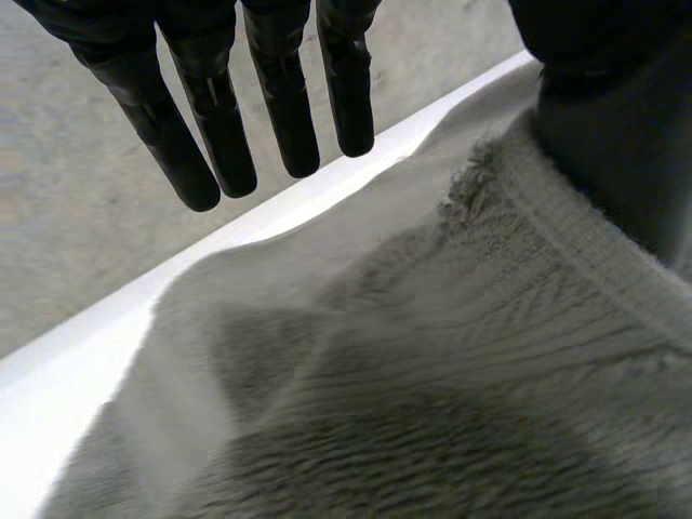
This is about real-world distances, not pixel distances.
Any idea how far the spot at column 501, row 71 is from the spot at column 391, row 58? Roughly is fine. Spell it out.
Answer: One hundred eighty-six millimetres.
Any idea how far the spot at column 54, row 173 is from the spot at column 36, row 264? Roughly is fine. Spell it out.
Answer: One hundred fourteen millimetres.
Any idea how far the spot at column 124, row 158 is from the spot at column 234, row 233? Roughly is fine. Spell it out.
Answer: One hundred sixty-eight millimetres.
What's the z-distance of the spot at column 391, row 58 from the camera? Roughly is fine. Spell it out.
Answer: Six hundred fifty-five millimetres.
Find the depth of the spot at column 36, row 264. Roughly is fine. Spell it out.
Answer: Five hundred seventeen millimetres.
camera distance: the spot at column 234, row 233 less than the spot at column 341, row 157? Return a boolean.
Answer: True
